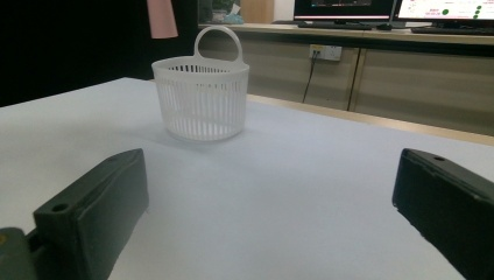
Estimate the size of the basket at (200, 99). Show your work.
Physical size ≈ 12.8 cm
Edges: (157, 94), (247, 76)
Apparent size = √((247 - 157)² + (94 - 76)²) = 92 px
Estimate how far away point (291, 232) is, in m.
0.206
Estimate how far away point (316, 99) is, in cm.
155.6
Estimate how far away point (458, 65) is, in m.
1.188
